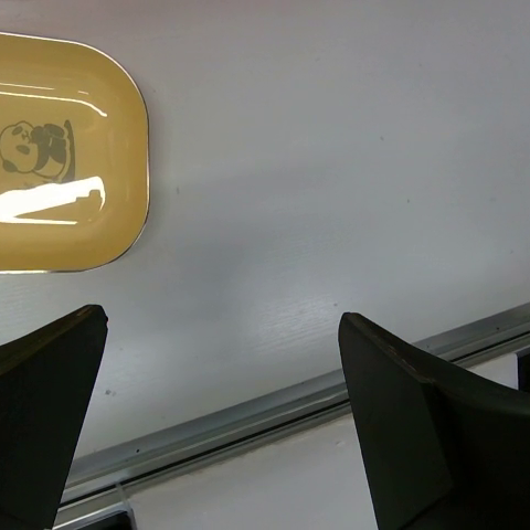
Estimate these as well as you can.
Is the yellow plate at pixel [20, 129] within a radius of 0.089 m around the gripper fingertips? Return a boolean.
false
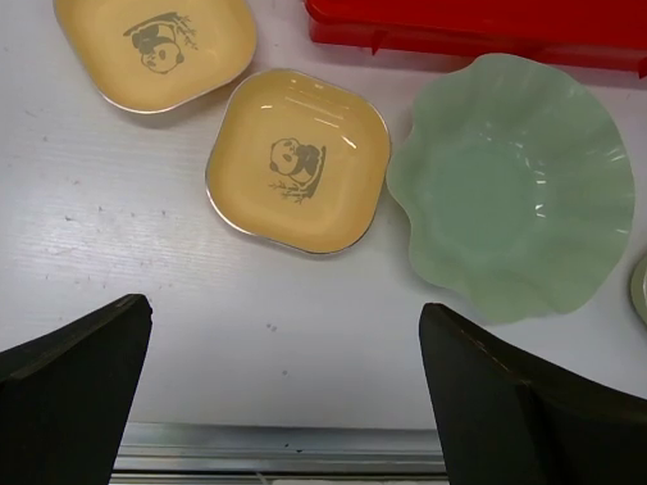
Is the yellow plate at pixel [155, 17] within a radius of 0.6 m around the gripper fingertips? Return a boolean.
true
